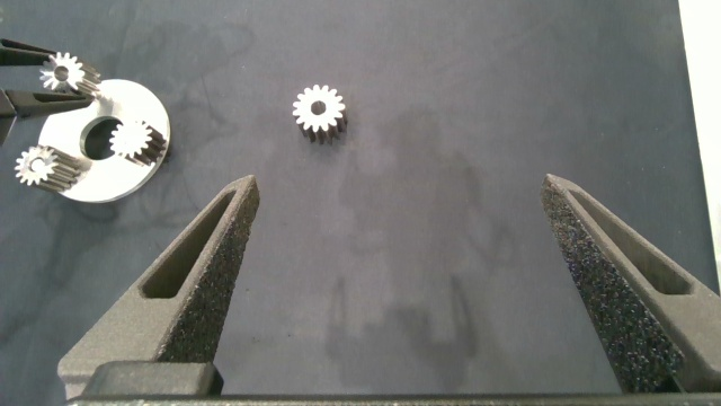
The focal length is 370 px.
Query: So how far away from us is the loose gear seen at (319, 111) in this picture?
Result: 36.8 cm.
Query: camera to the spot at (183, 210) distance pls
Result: 37.0 cm.
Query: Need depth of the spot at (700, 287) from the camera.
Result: 7.8 cm.
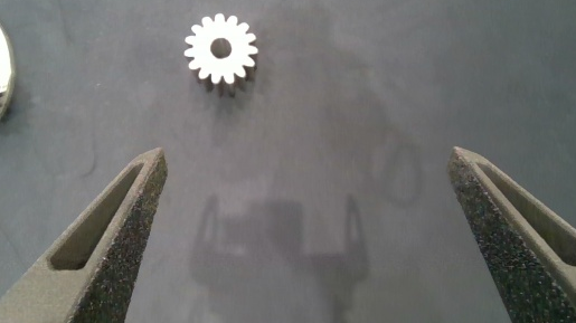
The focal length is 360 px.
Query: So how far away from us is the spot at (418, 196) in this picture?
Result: 29.0 cm.
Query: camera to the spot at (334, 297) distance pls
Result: 27.6 cm.
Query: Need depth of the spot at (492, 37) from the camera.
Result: 30.8 cm.
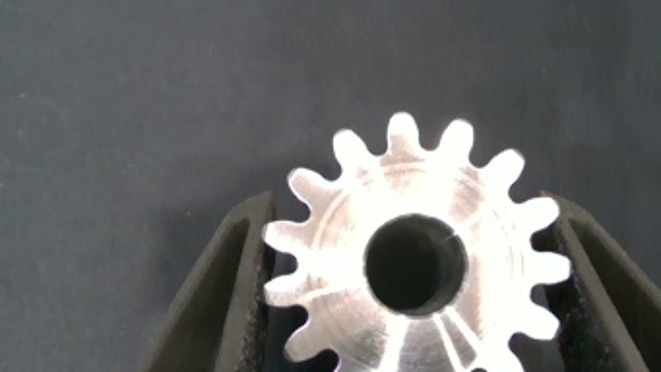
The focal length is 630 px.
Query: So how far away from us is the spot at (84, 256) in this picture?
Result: 14.3 cm.
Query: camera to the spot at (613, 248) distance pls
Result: 9.8 cm.
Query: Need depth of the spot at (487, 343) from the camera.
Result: 9.5 cm.
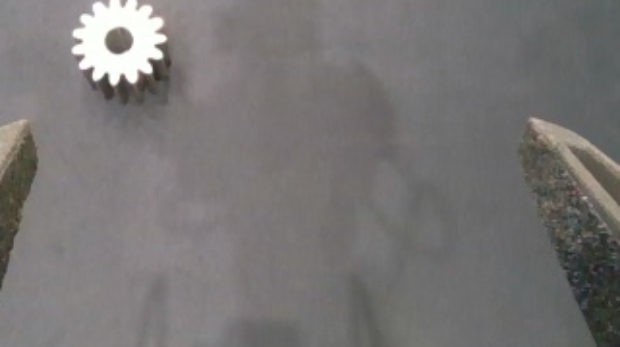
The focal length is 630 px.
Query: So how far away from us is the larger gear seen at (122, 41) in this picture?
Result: 33.6 cm.
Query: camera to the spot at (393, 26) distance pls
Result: 38.0 cm.
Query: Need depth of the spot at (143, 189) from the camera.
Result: 34.1 cm.
